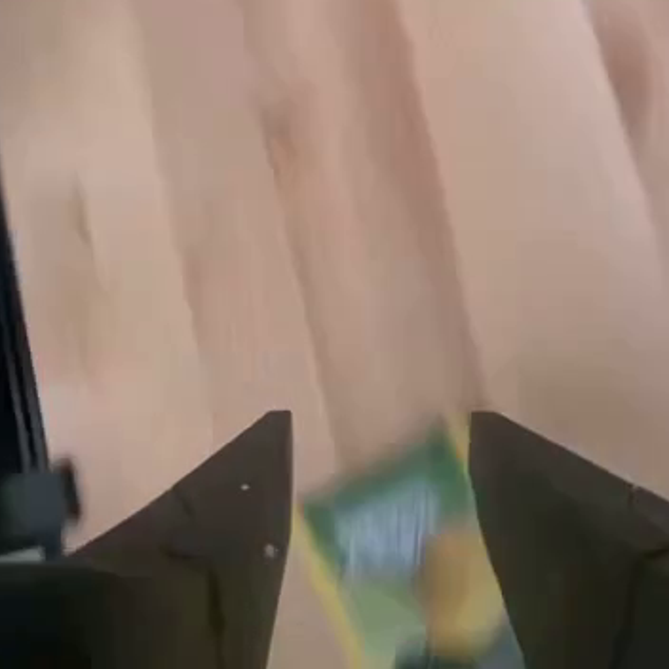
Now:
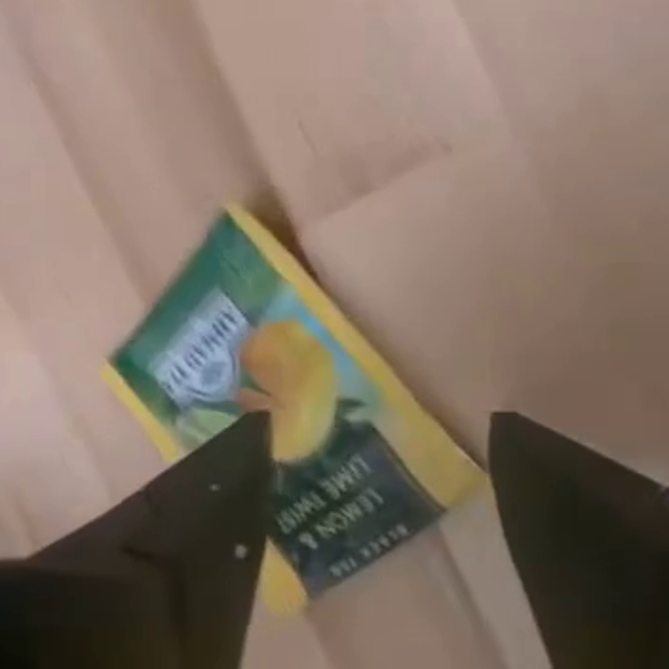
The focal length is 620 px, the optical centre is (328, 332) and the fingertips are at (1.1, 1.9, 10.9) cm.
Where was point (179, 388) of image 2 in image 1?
[358, 560]
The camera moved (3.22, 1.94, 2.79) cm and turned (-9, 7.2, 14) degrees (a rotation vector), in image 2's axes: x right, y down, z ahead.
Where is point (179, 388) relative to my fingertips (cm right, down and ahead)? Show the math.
Same point in image 1: (358, 560)
Lens distortion: small
Without the rotation = (358, 560) rotated by (9, -7.2, -14) degrees = (321, 451)
Disparity in x = 321 - 179 = 142 px
Pixels from centre = 321 - 328 = -7 px
Depth = (focal length · move right - pixels from centre · move ahead) / disparity = (620 · 3.22 - (-7) · 2.79) / 142 = (1996.4 - (-19.53)) / 142 = 2015.93 / 142 = 14.2 cm
Right of the camera = (x - centre x) · depth / focal length = (179 - 328) · 14.2 / 620 = -3.4 cm
Down from the camera = (y - centre y) · depth / focal length = (388 - 332) · 14.2 / 620 = 1.3 cm
Offset = (right, down, depth) - fingertips = (-3.4, 1.3, 14.2) - (1.1, 1.9, 10.9) = (-4.5, -0.6, 3.3) cm
Between the fingers? no
